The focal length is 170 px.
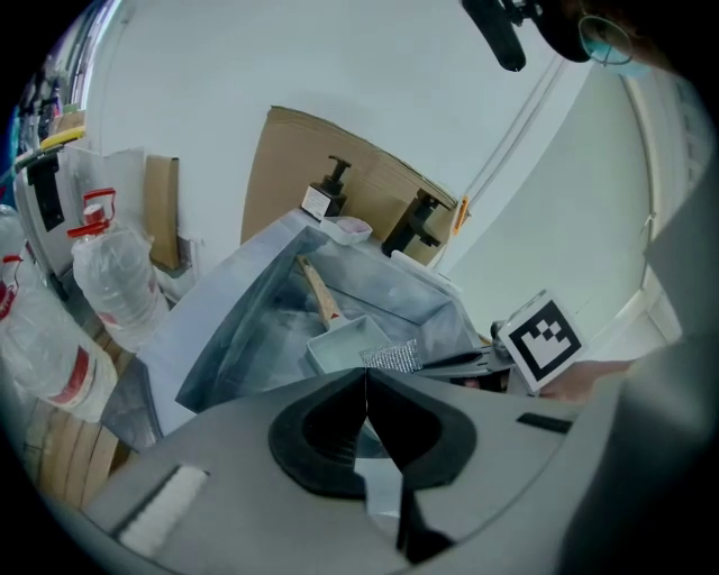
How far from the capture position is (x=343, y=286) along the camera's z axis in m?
0.430

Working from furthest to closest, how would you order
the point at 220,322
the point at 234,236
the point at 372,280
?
the point at 234,236
the point at 372,280
the point at 220,322

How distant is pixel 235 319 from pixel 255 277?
0.174ft

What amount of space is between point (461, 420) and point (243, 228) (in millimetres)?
674

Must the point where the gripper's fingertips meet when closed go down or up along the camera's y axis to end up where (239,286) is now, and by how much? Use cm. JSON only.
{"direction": "up", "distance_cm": 5.2}

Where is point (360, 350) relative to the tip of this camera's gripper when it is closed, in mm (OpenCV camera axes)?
(-13, 80, 225)

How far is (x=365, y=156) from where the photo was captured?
0.360 meters

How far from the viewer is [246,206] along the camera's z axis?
44.7 centimetres

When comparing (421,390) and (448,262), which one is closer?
(421,390)

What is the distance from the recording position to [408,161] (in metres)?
0.376

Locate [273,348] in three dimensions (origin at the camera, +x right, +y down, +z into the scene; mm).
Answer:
(-147, 104, 253)

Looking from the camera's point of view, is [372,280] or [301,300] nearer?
[301,300]

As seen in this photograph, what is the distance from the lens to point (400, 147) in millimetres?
357

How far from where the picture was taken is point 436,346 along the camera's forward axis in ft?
1.367

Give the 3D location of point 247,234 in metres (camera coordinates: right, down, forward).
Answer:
(-0.393, -0.178, 0.503)

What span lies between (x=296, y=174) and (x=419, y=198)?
0.326 m

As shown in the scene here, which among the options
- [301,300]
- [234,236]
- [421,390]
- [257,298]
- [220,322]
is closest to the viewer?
[421,390]

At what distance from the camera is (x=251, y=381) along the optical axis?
19.8cm

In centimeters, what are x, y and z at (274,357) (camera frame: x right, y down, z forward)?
(-14.1, 11.5, 24.2)

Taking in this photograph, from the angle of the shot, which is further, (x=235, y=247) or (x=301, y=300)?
(x=235, y=247)

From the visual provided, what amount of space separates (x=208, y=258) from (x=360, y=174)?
2.337ft

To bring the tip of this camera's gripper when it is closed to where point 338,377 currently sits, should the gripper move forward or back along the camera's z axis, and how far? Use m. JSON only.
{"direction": "back", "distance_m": 0.022}

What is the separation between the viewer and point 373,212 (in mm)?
445

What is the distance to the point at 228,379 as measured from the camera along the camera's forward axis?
0.180 m

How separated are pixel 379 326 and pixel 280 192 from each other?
46.1 centimetres

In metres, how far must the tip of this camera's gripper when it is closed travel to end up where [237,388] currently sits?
0.211
